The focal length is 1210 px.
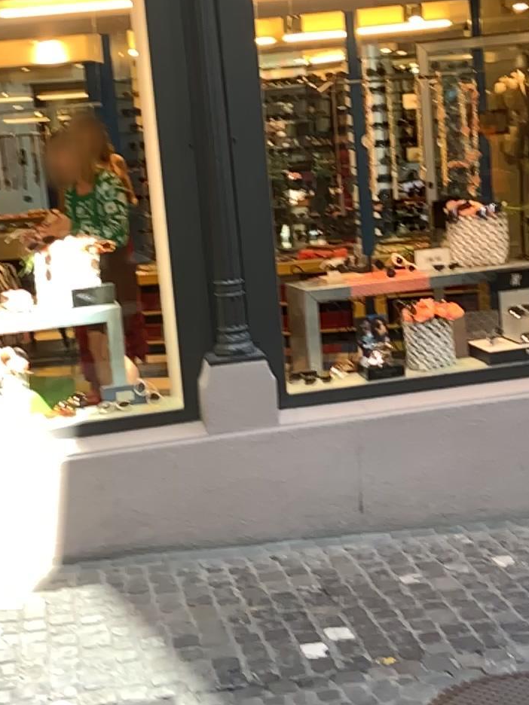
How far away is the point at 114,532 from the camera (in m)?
5.06

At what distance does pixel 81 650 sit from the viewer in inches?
165

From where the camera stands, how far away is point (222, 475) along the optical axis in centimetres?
505

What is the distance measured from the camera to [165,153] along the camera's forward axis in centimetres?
493

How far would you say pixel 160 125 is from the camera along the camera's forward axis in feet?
16.1

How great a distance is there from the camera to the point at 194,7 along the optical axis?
15.6 ft

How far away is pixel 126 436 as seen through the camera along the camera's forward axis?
4993 millimetres

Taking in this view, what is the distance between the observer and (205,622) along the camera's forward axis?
437cm

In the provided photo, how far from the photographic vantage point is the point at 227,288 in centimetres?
500
